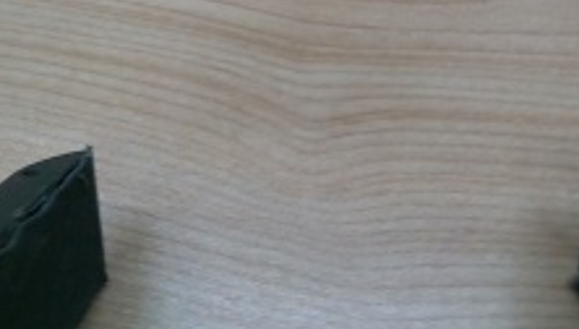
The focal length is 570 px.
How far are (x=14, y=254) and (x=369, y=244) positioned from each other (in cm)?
5.9

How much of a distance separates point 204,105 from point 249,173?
0.059 ft

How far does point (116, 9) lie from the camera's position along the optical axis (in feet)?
0.416

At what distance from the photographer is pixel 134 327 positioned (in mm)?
96

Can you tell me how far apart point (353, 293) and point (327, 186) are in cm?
2.0

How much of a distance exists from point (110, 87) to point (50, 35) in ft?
0.068

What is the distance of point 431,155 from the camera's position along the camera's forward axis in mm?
110

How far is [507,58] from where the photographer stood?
0.120 metres

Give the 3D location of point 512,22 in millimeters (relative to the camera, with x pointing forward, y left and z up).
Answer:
(124, -49, 32)

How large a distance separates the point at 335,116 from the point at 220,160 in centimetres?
2.5

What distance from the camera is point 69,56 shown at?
0.121 meters

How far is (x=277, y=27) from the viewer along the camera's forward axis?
0.407 ft

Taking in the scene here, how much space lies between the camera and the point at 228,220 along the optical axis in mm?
104

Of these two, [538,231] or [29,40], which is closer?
[538,231]

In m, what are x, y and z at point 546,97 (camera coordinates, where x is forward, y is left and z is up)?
(0.115, -0.053, 0.014)

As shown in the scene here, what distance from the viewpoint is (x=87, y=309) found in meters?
0.093

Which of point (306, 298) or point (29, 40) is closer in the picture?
point (306, 298)

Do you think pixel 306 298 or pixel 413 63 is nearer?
pixel 306 298

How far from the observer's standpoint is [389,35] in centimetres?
12.3

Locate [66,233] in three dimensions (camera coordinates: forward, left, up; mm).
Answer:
(76, 30, -9)

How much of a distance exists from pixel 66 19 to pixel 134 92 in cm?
2.6
